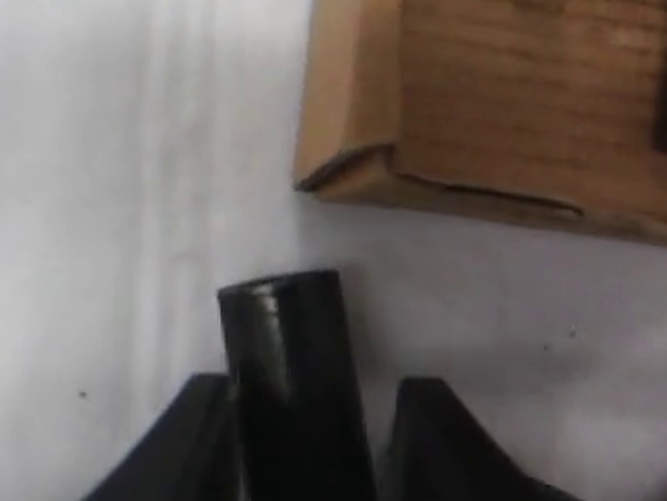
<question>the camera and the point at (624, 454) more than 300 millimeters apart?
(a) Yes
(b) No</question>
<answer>b</answer>
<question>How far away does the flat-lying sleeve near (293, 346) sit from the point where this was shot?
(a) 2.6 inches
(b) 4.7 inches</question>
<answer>b</answer>
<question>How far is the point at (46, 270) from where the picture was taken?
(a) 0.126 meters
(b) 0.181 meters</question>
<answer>a</answer>
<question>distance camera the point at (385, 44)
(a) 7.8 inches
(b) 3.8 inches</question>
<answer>b</answer>
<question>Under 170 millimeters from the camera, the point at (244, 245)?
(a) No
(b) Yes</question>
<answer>b</answer>
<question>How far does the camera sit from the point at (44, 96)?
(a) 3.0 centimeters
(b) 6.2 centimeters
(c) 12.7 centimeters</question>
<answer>c</answer>
